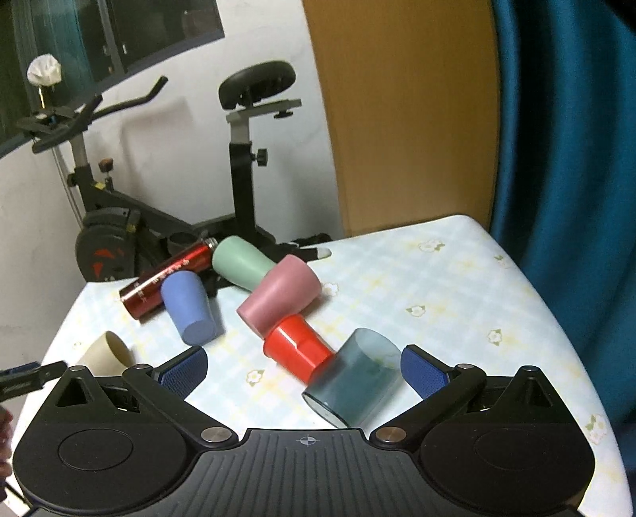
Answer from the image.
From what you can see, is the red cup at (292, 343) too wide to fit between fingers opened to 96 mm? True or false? false
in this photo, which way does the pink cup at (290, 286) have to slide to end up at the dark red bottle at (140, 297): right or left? left
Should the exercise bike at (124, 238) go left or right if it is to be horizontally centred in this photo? right
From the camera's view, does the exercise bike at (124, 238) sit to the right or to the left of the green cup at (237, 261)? left
